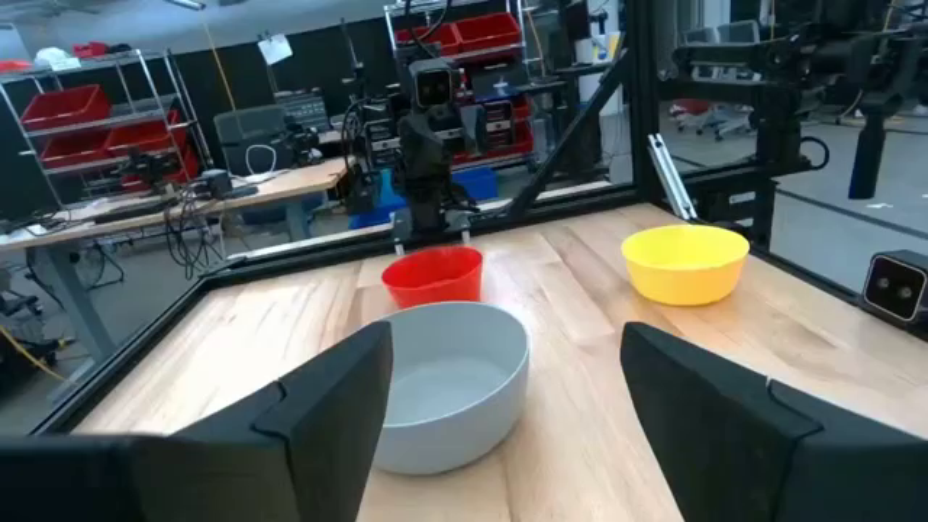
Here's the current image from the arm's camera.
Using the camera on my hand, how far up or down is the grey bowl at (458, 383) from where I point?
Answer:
179 mm down
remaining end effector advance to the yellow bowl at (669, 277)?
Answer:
about 326 mm
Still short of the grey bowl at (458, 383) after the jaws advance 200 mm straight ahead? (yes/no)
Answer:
yes
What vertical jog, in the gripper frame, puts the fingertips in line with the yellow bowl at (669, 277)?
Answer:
110 mm down
